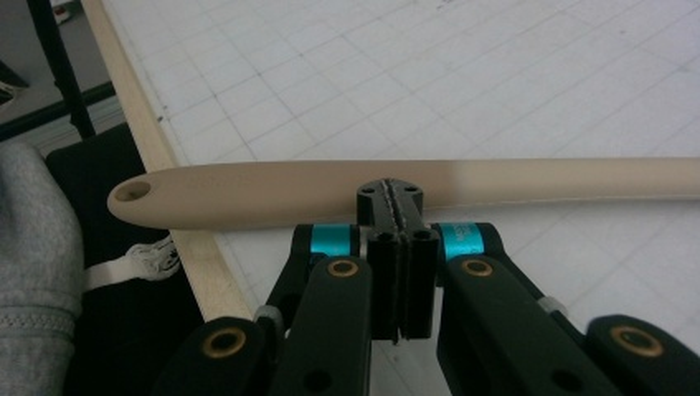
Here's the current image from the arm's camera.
Estimate how far from the lens point column 250, row 182 is. approximately 10.4 cm
Point column 595, row 228 to point column 464, row 274, how far? approximately 7.3 cm
Of the two, point column 631, row 30 and point column 595, row 228, which one is farther back? point column 631, row 30
Identify the one closer to the camera: point column 453, row 319 or point column 350, row 147. point column 453, row 319
Which one's nearer, point column 464, row 274 or point column 557, row 261? point column 464, row 274
Based on this photo, what's the distance between point column 557, row 261 and point column 631, row 30? approximately 12.9 cm
Determine the distance from point column 350, row 147 to point column 453, row 319. approximately 8.9 cm
